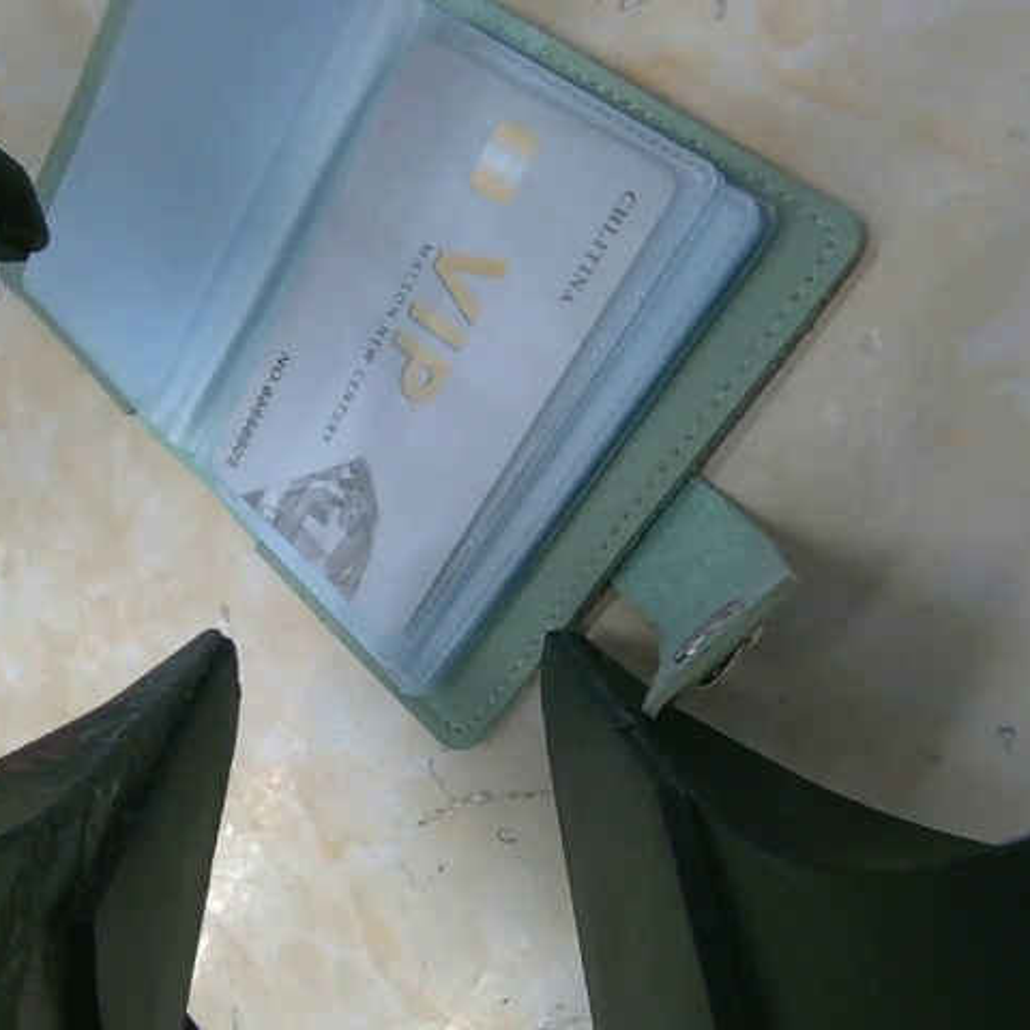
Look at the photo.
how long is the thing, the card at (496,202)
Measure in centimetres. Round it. About 9 cm.
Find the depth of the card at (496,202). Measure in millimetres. Maybe 144 mm.
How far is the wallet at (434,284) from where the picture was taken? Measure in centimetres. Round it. I'd estimate 15 cm.
